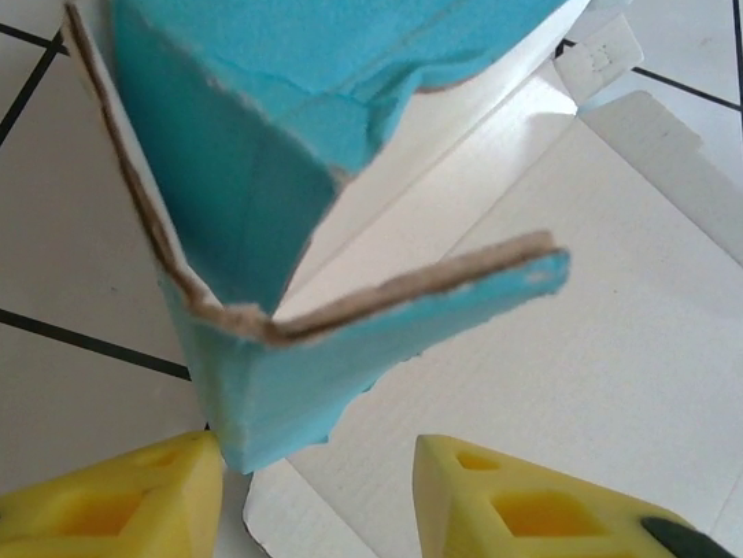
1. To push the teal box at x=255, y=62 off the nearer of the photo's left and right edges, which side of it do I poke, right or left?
Right.
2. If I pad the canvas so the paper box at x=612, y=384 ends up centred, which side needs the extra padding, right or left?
Right.
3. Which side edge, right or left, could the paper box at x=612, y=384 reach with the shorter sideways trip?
Right.
